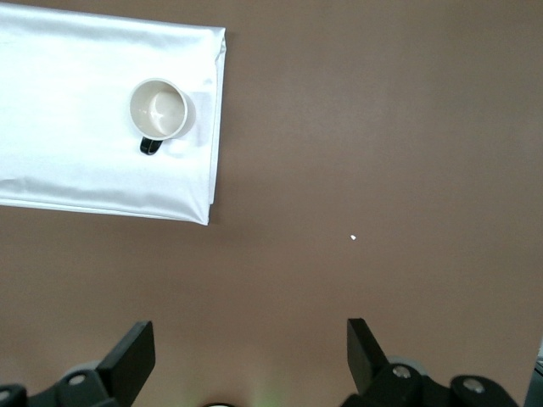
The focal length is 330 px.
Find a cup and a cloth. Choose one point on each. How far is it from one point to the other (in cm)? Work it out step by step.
Cup: at (159, 106), depth ≈ 58.9 cm
Cloth: at (72, 67), depth ≈ 57.5 cm
Gap across the image ≈ 16.3 cm
Depth gap = 58.9 − 57.5 = 1.4 cm
Distance = √(gap across the image² + depth gap²) = √(16.3² + 1.4²) = 16.4 cm
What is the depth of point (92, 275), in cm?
65.3
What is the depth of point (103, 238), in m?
0.638
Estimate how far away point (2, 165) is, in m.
0.602
